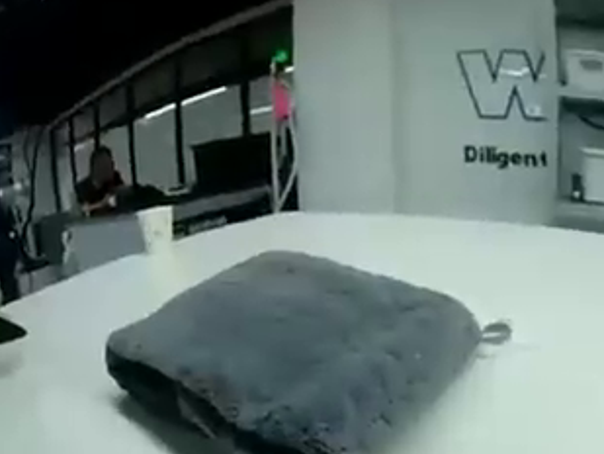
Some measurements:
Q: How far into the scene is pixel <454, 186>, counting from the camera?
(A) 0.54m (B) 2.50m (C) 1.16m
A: (B) 2.50m
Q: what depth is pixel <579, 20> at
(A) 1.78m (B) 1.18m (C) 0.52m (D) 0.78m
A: (A) 1.78m
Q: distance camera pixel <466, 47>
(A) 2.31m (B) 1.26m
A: (A) 2.31m
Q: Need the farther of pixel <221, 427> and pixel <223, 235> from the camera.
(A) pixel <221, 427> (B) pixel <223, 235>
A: (B) pixel <223, 235>
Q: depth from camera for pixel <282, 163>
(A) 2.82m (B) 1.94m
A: (A) 2.82m
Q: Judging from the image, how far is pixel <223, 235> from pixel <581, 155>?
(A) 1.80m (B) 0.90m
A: (A) 1.80m
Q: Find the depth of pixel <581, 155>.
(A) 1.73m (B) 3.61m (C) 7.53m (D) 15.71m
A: (A) 1.73m
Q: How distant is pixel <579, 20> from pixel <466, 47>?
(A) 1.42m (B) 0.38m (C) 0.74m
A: (C) 0.74m
